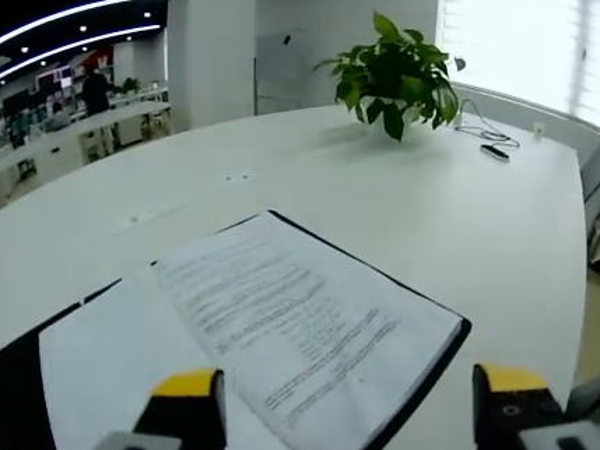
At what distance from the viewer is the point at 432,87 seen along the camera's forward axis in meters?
0.65

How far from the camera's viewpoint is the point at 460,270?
1.021 ft

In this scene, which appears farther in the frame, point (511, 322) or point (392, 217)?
point (392, 217)

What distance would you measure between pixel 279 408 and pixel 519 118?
237.7 cm

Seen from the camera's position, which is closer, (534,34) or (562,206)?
(562,206)

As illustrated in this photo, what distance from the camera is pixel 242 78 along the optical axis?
2.71 m

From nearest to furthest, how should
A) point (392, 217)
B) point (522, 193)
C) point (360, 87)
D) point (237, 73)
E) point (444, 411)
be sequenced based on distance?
1. point (444, 411)
2. point (392, 217)
3. point (522, 193)
4. point (360, 87)
5. point (237, 73)

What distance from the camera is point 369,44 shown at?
7.670 ft

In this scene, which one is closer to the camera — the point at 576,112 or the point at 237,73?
the point at 576,112

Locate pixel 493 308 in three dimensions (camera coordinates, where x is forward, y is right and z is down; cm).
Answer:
(25.3, 20.1, 8.8)

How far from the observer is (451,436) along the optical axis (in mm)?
151

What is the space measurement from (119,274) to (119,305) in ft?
0.22

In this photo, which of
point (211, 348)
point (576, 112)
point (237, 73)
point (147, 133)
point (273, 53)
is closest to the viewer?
point (211, 348)

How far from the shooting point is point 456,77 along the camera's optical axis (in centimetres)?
192.7

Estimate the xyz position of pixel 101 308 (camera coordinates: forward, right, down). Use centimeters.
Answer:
(26.9, -23.0, 8.8)

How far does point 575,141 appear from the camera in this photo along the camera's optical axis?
132.9 centimetres

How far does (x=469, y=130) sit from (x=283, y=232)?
1051 mm

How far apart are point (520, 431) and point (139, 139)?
511.0 centimetres

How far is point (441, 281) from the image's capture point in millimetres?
297

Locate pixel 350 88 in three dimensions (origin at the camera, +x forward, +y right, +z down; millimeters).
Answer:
(766, 131, -389)

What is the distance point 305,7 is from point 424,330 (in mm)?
3555

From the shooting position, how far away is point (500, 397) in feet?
0.20

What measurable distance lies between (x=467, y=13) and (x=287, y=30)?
2.05m
